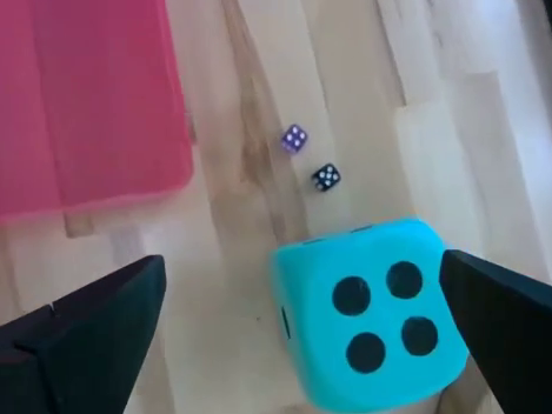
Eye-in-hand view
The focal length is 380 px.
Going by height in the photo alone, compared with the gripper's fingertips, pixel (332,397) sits lower.
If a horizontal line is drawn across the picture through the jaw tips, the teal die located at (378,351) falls below it.
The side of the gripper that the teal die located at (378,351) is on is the right.
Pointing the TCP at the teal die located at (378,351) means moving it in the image down.
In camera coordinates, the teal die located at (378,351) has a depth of 6 inches.
